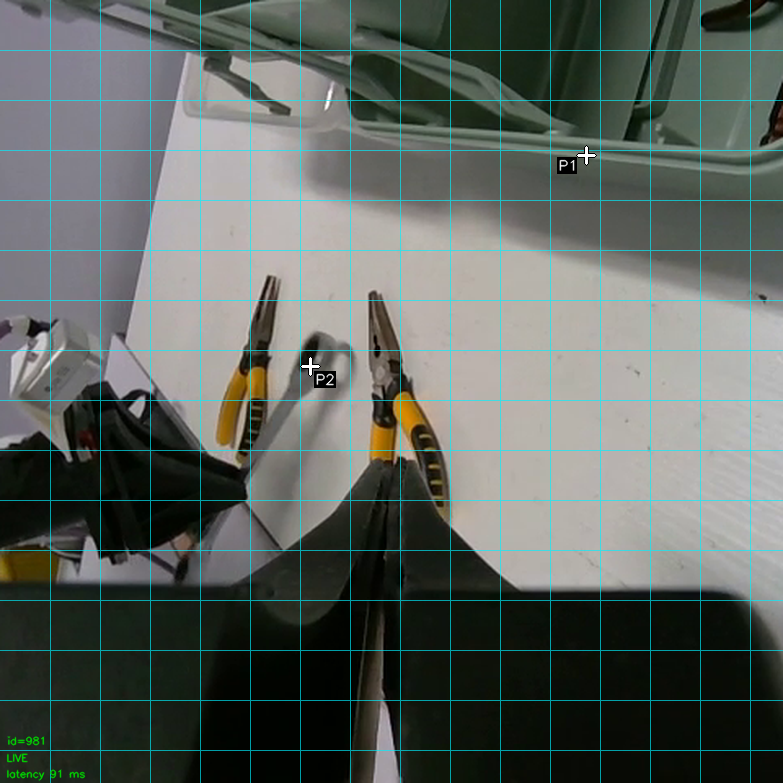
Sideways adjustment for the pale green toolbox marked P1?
It's 55 mm to the right.
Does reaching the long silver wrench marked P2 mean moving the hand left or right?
Left, as far as I can tell.
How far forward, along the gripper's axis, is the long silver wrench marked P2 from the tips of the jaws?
Roughly 258 mm.
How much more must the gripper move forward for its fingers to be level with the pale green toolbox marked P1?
99 mm from the fingertips.
